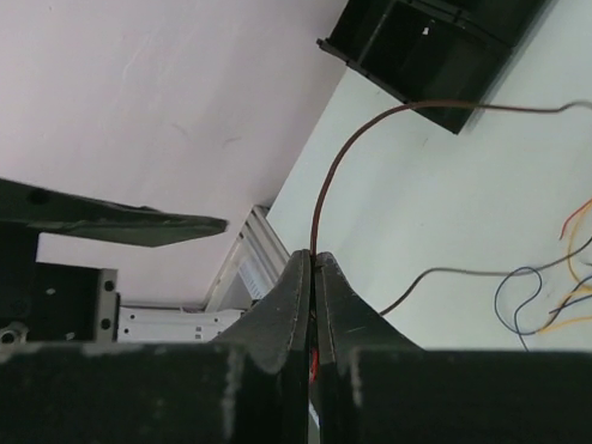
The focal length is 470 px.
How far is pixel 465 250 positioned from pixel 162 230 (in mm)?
448

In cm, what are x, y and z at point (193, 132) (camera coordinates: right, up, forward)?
(-17.8, 15.7, 81.9)

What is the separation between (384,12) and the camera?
0.667m

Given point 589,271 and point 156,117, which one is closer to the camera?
point 589,271

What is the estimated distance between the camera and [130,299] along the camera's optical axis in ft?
3.267

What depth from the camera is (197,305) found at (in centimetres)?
108.8

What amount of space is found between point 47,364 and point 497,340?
0.558 meters

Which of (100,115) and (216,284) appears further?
(216,284)

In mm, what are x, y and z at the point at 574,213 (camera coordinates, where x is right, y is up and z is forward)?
(293, 9, 476)

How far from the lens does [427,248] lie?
62.2 cm

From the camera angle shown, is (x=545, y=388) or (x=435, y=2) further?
(x=435, y=2)

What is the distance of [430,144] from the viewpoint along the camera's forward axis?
641 millimetres

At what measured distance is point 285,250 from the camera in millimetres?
873

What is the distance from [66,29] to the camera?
64.0 cm

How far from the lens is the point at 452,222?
596mm

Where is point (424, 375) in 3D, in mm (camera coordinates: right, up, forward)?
(9, -11, 32)

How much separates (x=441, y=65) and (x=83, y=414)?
2.247ft

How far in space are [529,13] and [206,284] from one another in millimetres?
810

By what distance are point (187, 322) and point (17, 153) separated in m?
0.371

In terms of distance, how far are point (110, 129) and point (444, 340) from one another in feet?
1.933

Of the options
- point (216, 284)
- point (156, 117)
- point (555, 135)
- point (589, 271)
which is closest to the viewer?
point (589, 271)

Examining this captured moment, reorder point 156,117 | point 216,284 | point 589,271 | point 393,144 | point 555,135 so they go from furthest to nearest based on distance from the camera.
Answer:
point 216,284 > point 156,117 > point 393,144 > point 555,135 > point 589,271

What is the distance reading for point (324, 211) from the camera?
0.803 metres
